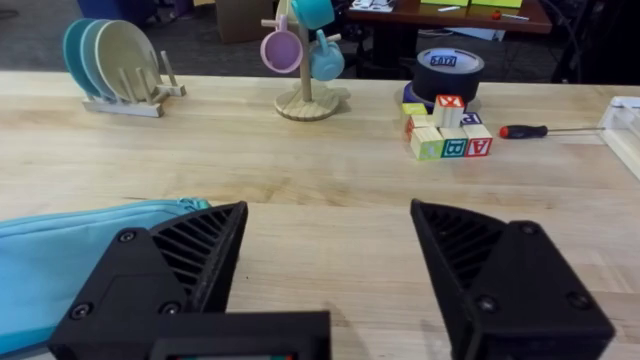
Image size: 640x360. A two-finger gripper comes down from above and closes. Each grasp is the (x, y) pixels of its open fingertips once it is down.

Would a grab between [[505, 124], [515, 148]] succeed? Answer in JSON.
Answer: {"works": true}

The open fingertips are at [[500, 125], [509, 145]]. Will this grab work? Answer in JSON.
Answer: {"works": true}

